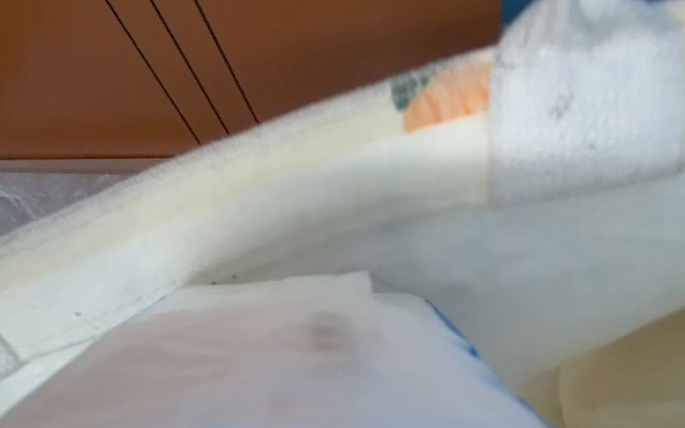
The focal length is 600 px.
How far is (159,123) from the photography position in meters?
0.588

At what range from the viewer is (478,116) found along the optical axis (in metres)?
0.138

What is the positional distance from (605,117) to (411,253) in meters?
0.048

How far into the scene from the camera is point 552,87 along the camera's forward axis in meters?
0.137

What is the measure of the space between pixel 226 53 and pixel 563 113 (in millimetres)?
399

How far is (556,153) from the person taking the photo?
0.454 feet

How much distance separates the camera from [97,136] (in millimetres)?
623

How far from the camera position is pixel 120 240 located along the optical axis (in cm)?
13.6

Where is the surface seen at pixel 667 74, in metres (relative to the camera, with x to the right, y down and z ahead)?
(0.066, -0.025, 0.138)

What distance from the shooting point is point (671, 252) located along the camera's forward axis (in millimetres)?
149

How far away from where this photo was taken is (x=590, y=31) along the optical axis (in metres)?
0.138

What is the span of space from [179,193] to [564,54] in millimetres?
88

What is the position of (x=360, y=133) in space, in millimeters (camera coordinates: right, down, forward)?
(3, -16, 138)

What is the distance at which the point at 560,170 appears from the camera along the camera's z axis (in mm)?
139

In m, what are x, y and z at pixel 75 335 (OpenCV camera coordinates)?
(-0.066, 0.028, 0.139)

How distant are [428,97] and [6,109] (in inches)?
24.15

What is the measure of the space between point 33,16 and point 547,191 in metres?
0.496
